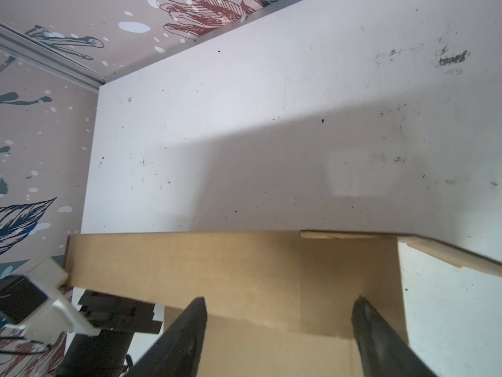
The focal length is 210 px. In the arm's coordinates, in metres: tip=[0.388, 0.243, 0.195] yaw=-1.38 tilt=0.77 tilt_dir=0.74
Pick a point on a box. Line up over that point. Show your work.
Box: at (282, 285)
Spot straight below the gripper: (295, 294)
Offset right in the image ≈ -0.007 m
Offset up in the image ≈ 0.003 m
Image right, in the arm's axes = (cos(yaw), sin(yaw)) = (cos(-1.38), sin(-1.38)) = (0.190, -0.982)
Image up, in the arm's axes = (-sin(yaw), cos(yaw)) = (0.982, 0.190)
Move = offset right × image right + offset up × image up = -0.007 × (0.190, -0.982) + 0.003 × (0.982, 0.190) = (0.002, 0.007) m
Target = tip + move = (0.388, 0.243) + (0.002, 0.007) = (0.390, 0.250) m
Distance to move = √(0.002² + 0.007²) = 0.007 m
Lined up before the move (within 0.02 m)? 0.007 < 0.02, so yes
